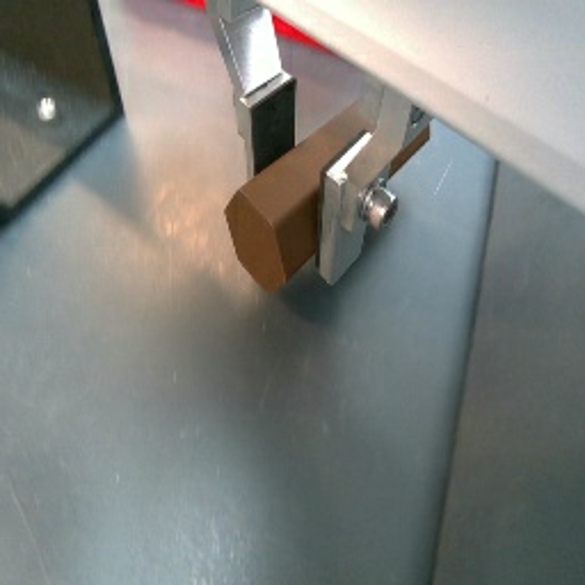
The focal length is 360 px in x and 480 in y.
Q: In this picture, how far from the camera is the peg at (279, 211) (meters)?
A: 0.124m, roughly.
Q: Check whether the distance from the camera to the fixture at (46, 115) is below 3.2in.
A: No
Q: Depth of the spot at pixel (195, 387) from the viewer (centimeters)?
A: 13.6cm or so.
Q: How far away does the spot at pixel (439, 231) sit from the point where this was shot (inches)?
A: Somewhere near 7.2in.
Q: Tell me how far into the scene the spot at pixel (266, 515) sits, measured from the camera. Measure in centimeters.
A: The spot at pixel (266, 515) sits about 11.7cm away.
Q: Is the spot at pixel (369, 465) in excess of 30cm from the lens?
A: No
